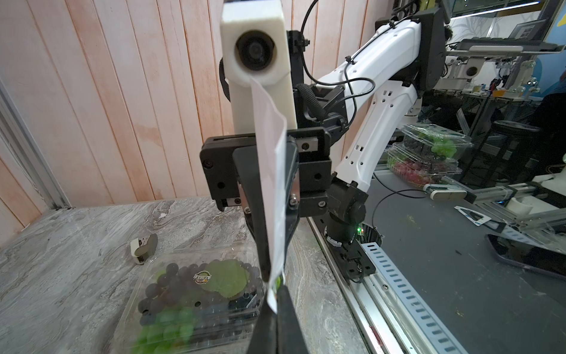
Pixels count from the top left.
Q: Give the depth of the spot at pixel (322,210) relative to the camera. (in centimetres) Number only.
A: 17.2
Q: Any idea how far the spot at pixel (231,302) is from the spot at pixel (322,210), in centimetres? Number only.
A: 20.4
Q: Say whether the spot at pixel (340,94) is located less than 50 centimeters from the camera that shot this. Answer yes or no.
A: yes
